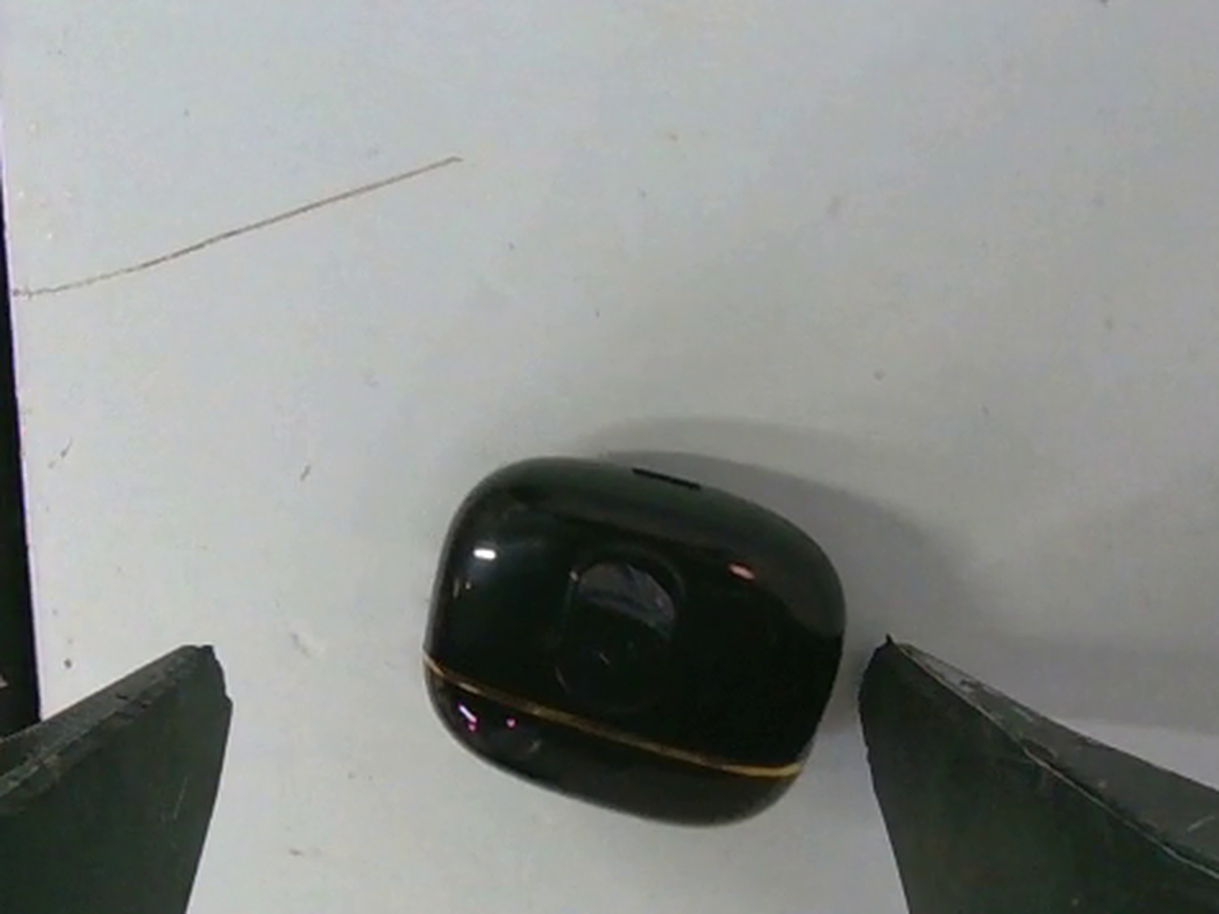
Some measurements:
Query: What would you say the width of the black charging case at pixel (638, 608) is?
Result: 5.2 centimetres.
